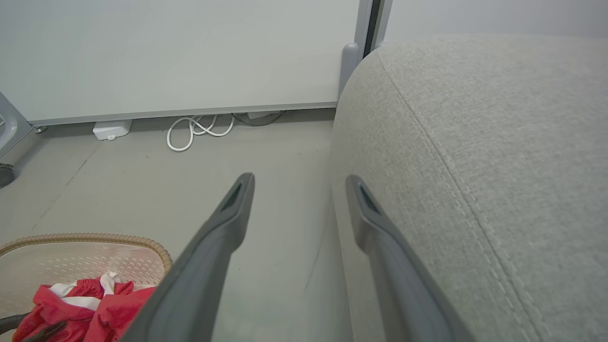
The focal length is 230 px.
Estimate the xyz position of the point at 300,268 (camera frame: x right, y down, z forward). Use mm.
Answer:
(-2, 187, 434)

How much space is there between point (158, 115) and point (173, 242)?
388mm

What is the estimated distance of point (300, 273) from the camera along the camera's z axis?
16.84 inches

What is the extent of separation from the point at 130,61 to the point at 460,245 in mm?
722

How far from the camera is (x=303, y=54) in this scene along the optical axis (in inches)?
22.40

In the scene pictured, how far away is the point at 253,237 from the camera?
47.6 cm

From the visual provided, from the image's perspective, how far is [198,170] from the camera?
603mm

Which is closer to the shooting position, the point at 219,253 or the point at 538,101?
the point at 219,253

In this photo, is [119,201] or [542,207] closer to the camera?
[542,207]

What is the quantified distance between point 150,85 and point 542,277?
2.478 ft

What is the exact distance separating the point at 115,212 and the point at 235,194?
0.59 meters

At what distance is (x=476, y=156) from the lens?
5.70 inches

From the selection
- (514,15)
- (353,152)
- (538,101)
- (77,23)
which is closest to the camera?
(538,101)

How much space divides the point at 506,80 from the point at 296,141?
20.65 inches

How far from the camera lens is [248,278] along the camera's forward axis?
16.63 inches

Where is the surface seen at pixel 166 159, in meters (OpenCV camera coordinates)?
(-0.371, -0.027, 0.632)

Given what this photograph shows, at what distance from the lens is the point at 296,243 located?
0.47 metres

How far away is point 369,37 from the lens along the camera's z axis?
1.842 feet

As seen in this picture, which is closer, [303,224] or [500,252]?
[500,252]

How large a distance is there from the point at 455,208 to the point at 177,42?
2.064 ft

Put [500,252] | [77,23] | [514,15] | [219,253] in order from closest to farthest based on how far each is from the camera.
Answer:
[219,253]
[500,252]
[77,23]
[514,15]

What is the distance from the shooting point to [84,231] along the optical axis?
19.10 inches

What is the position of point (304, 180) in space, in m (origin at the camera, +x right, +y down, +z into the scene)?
(0.005, 0.029, 0.578)
